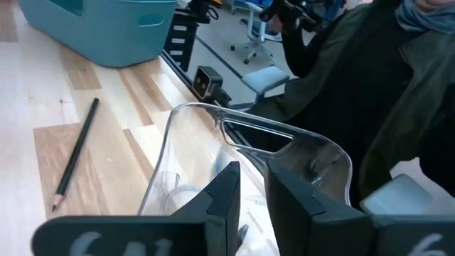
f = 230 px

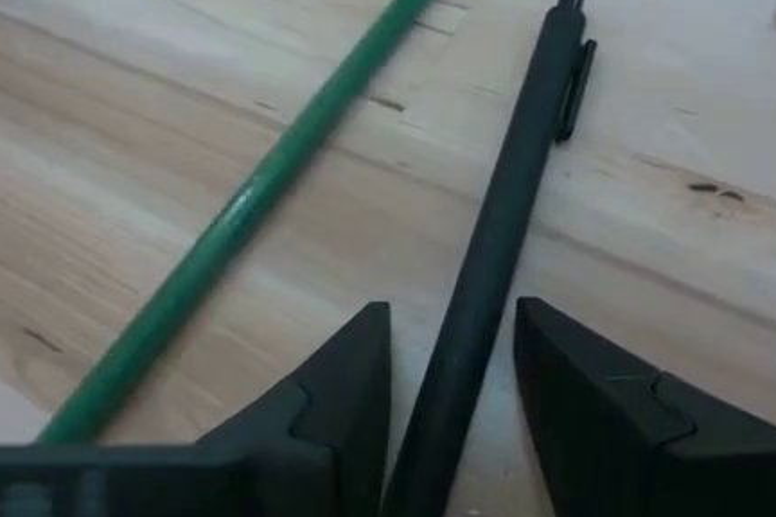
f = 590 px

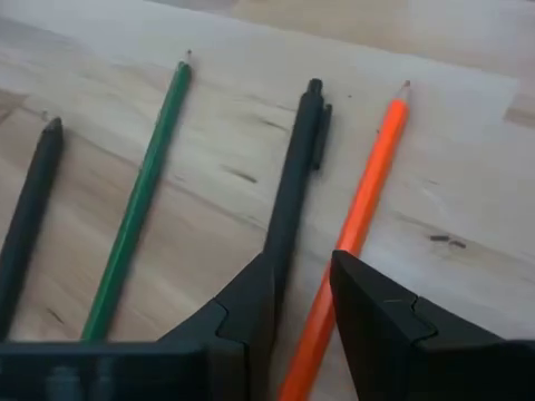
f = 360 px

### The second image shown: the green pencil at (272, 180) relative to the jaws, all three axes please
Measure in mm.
left: 39; up: 18; forward: 29

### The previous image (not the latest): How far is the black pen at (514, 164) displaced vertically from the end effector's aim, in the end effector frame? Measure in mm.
up: 24

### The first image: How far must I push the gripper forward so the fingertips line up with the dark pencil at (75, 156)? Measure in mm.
127

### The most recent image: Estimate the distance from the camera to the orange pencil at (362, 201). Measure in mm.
126

